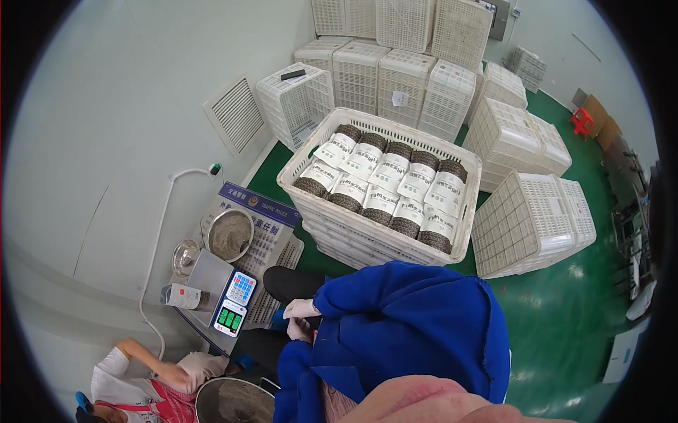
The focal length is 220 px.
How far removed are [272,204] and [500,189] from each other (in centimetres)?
118.2

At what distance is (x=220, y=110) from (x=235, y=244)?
859mm

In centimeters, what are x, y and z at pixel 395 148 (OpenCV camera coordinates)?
(24.2, -26.3, 80.5)

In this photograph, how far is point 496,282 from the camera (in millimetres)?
1027

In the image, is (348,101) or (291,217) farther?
(348,101)

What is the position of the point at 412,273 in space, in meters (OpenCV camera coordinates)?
(0.128, 0.097, 0.333)

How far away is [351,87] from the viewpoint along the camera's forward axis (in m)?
1.564

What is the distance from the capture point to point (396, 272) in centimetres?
37.2

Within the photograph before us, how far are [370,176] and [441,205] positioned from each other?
0.274 m

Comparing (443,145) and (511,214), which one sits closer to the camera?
(443,145)

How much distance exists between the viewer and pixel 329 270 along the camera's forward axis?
1266mm

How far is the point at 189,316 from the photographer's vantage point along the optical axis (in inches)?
31.89

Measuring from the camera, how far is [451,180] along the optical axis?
68.9cm

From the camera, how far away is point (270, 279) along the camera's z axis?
0.743m

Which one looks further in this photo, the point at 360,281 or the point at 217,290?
the point at 217,290

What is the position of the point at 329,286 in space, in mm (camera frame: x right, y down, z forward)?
(-14, 189, 556)

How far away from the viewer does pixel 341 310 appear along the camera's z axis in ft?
1.647

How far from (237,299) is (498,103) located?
1835 millimetres

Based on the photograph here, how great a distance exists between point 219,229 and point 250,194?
26.5cm

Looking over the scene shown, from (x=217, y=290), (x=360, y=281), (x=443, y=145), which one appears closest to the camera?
(x=360, y=281)

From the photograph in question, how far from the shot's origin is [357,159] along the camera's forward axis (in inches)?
31.53

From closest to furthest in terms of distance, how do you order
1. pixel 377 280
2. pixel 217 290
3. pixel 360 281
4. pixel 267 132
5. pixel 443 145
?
pixel 377 280 < pixel 360 281 < pixel 443 145 < pixel 217 290 < pixel 267 132

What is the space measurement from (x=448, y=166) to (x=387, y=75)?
1.057 m
